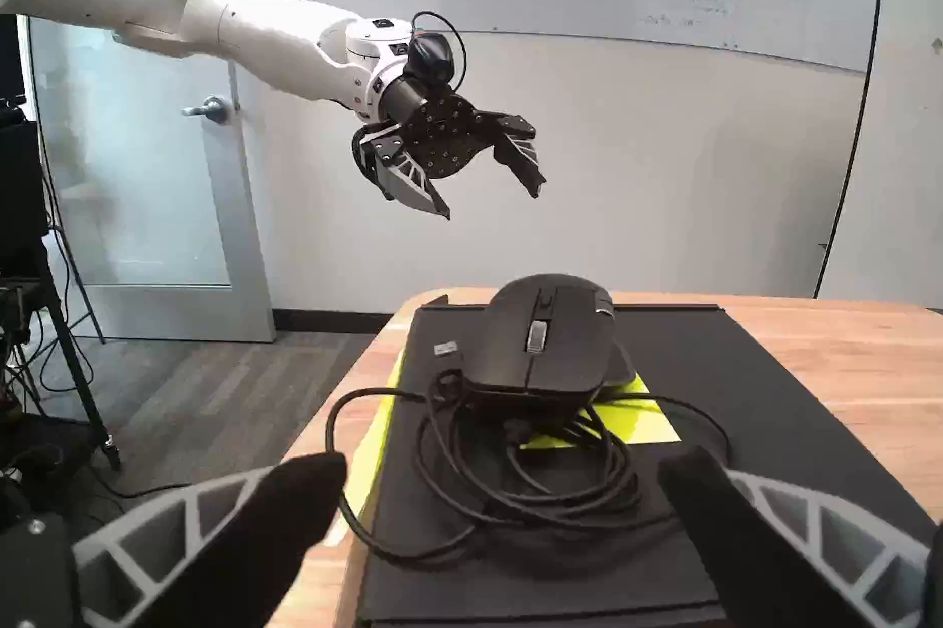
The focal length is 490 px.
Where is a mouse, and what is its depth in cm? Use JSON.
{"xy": [544, 349], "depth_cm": 19.2}
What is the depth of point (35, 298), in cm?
105.6
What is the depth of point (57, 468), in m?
1.12
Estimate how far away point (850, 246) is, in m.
1.75
